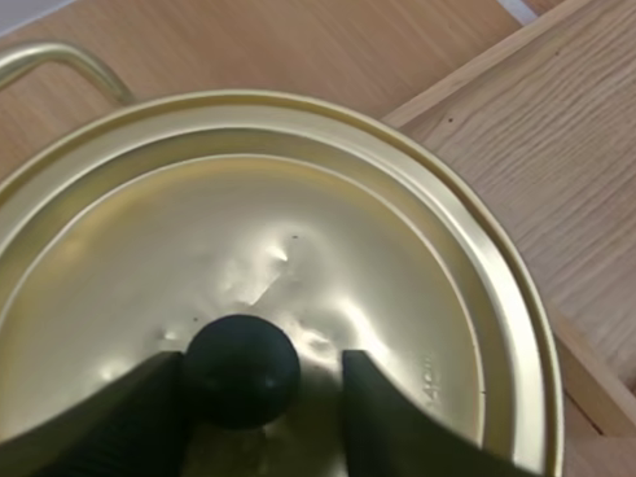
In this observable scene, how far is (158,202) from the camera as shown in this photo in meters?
0.145

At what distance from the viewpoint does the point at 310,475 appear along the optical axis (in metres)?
0.117

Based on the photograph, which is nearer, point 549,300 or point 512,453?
point 512,453

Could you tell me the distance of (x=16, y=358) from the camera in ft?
0.426

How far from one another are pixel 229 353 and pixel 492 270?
0.267 ft

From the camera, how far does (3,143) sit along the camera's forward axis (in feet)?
0.718

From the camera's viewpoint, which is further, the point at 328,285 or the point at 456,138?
the point at 456,138

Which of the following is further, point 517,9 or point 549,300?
point 517,9

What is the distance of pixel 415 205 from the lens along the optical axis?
0.151 metres

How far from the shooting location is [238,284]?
13.6 cm

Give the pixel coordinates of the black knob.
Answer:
(241, 370)

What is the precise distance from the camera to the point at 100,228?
14.2cm

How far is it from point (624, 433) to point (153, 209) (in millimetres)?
192

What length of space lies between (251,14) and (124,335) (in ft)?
0.615

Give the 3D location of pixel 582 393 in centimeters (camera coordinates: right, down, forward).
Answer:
(10.6, 6.2, 20.0)

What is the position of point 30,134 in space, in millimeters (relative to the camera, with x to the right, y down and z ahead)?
(-127, -46, 222)

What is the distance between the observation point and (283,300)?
135 mm

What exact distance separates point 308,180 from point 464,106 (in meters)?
0.123
